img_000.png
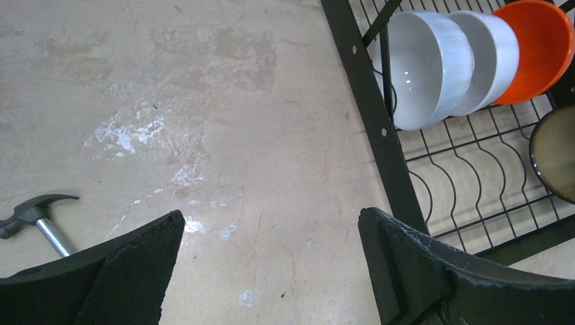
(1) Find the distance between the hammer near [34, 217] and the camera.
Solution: 26.1 cm
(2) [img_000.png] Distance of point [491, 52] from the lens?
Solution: 27.2 cm
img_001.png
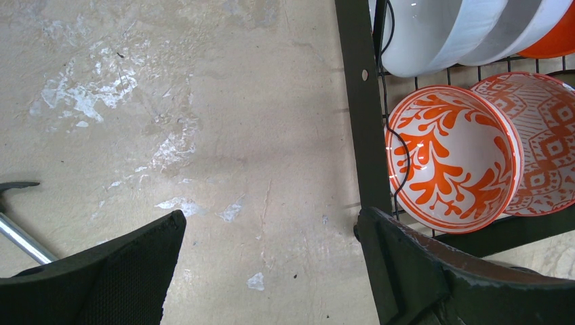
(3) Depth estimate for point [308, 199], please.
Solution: 27.3 cm
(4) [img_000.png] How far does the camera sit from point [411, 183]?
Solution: 26.8 cm
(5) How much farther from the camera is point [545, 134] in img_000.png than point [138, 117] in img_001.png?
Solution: 10.7 cm
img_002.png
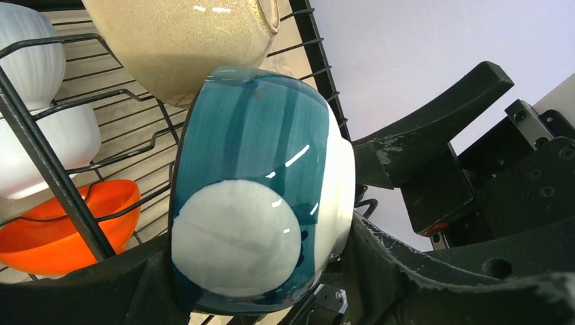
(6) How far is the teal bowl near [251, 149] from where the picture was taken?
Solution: 9.2 cm
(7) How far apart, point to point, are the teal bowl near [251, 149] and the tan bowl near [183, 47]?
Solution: 6.7 cm
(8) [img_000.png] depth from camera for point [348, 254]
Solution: 32.0 cm
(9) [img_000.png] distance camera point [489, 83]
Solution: 27.9 cm
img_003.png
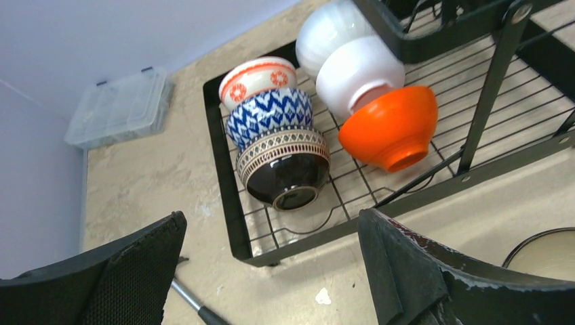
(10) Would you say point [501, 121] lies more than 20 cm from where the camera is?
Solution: yep
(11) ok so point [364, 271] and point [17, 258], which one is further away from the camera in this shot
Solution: point [17, 258]
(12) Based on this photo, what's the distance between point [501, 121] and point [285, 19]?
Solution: 42.3 cm
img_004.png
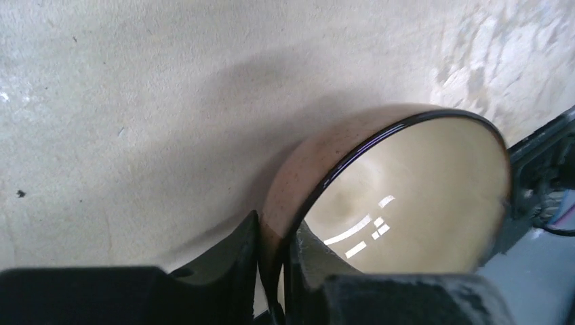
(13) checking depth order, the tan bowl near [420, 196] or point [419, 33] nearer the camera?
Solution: the tan bowl near [420, 196]
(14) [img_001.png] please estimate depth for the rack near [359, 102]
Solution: 23.2 cm
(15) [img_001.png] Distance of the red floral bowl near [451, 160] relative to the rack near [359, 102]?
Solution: 10.4 cm
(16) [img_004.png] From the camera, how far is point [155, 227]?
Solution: 14.1 cm
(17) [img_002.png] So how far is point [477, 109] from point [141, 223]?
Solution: 36.5 cm
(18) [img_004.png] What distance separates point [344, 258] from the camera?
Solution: 16.8 cm
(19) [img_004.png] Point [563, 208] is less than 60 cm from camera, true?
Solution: yep
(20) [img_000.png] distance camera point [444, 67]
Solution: 24.2 cm
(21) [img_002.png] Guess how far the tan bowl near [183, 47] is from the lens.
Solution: 12.7 cm
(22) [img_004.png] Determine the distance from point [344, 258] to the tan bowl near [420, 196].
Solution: 5.6 cm
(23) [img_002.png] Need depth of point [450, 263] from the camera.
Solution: 12.4 cm
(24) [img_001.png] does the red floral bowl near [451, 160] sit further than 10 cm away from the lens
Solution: yep
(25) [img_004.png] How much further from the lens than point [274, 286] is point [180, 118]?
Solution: 2.6 cm
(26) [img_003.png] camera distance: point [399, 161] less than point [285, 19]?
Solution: yep
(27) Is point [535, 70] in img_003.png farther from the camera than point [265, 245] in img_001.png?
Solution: yep
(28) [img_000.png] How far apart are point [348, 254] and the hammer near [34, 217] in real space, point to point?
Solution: 30.6 cm
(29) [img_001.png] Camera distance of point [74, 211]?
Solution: 23.0 cm
